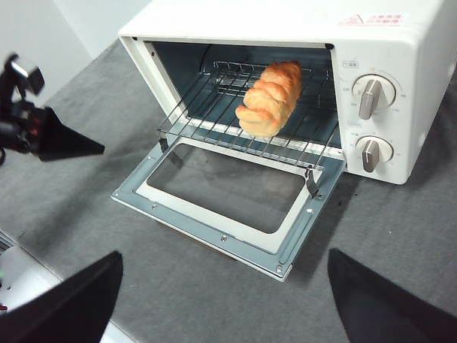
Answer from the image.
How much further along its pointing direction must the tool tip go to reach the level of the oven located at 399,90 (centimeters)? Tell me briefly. About 18.8 centimeters.
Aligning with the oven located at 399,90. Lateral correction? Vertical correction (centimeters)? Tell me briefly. Jog 14.5 centimeters right and 3.8 centimeters up.
